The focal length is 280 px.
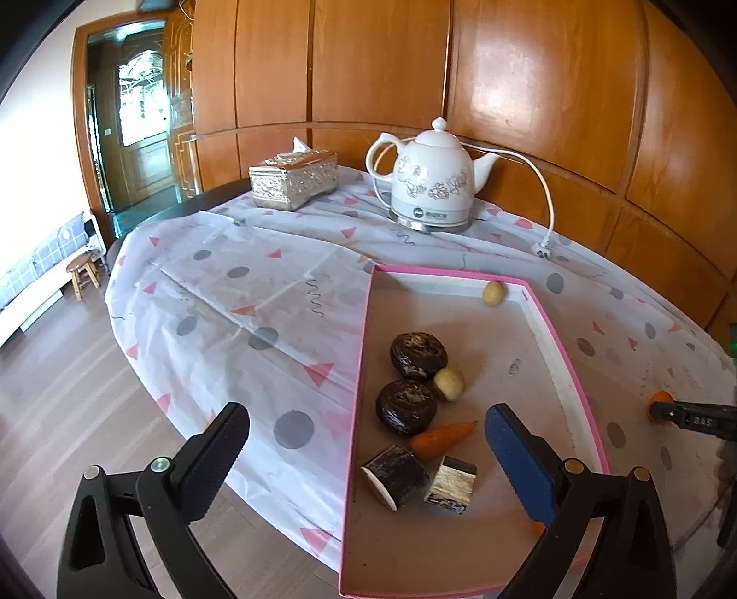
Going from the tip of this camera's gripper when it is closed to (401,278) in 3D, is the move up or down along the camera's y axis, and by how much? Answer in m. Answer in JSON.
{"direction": "up", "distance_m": 0.082}

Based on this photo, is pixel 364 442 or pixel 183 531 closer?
pixel 183 531

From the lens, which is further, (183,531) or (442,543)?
(442,543)

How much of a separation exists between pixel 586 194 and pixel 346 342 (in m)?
0.519

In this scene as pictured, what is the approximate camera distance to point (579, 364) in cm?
24.2

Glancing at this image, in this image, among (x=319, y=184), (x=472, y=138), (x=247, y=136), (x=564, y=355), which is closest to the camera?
(x=564, y=355)

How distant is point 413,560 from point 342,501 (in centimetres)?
6.2

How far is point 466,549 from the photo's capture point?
0.410 feet

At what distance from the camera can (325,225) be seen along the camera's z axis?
1.476 feet

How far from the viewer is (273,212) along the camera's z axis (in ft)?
1.620

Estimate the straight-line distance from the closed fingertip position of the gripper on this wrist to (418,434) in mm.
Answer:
68

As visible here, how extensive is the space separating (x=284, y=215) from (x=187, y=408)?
38.4 centimetres

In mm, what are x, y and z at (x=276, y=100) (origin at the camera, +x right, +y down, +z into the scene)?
(-265, -650, 615)

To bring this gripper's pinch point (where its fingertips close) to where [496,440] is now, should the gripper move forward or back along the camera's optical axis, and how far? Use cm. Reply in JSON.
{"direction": "back", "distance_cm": 3.7}

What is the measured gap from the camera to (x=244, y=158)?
2.694 ft

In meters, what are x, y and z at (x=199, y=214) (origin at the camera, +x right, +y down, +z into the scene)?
(-0.365, -0.235, 0.511)

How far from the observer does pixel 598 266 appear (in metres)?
0.399

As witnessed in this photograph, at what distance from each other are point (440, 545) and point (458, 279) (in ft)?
0.858

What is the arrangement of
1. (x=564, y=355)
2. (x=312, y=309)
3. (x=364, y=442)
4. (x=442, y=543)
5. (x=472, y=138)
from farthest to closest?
(x=472, y=138) → (x=312, y=309) → (x=564, y=355) → (x=364, y=442) → (x=442, y=543)

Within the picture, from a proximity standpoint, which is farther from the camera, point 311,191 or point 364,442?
point 311,191

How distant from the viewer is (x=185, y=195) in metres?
1.995

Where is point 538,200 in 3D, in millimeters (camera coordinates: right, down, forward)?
(337, -236, 442)

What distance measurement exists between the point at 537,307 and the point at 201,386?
1.128ft

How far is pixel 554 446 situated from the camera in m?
0.175

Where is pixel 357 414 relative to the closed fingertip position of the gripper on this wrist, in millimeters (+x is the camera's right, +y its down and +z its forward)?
(-6, 26, 45)

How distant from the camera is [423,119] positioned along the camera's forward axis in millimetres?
478

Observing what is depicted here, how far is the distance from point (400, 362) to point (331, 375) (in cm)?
5.7
